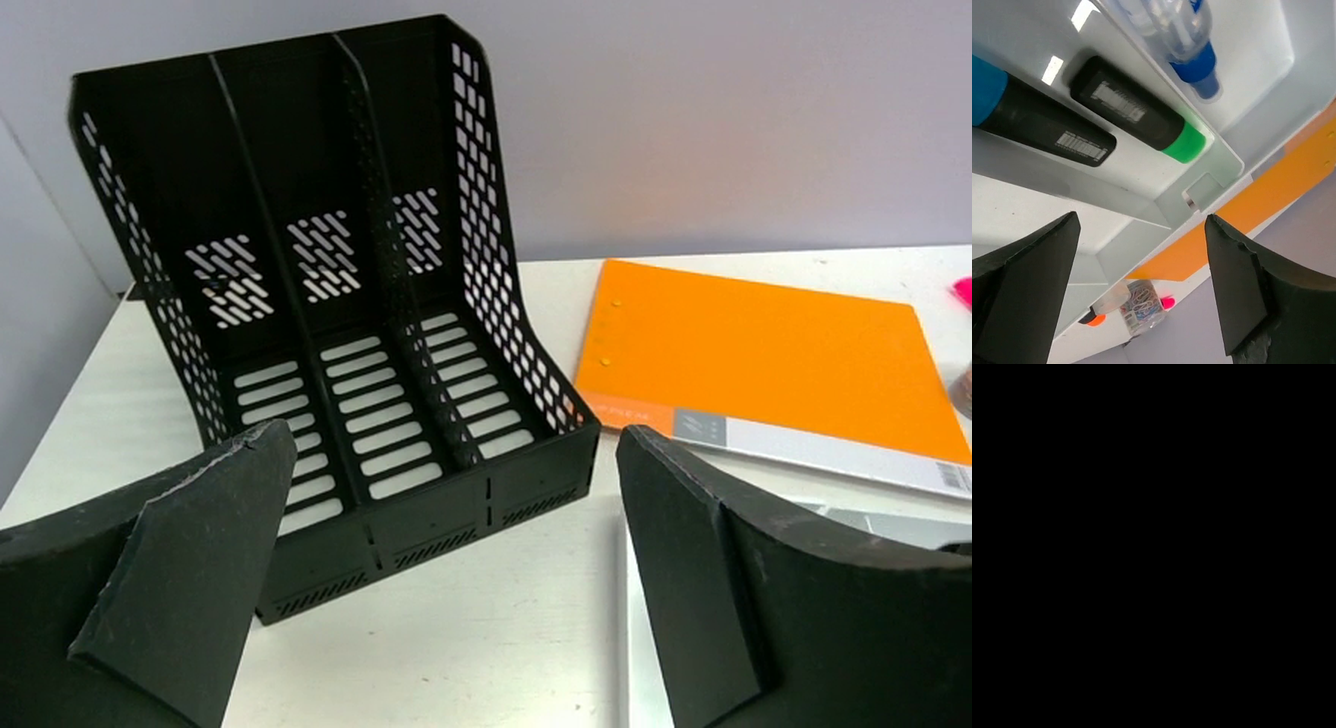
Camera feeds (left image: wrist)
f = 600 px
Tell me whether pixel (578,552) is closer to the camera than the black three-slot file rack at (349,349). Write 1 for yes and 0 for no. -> 1
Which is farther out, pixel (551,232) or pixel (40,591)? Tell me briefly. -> Probably pixel (551,232).
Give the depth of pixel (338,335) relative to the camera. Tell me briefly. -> About 57.6 cm from the camera.
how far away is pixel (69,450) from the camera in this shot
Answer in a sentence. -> It's roughly 49.9 cm from the lens.
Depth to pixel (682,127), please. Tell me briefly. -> Roughly 57.3 cm.
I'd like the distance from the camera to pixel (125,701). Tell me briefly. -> Depth: 8.2 cm.
